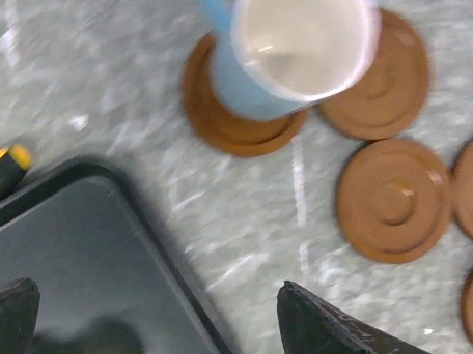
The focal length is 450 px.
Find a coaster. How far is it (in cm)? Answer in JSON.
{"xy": [374, 108], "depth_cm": 37.9}
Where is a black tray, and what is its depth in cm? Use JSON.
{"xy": [70, 234], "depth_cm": 36.3}
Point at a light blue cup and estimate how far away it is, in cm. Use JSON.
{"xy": [296, 30], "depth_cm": 25.2}
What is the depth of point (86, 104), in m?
0.36
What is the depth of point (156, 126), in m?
0.37
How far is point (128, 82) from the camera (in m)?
0.36
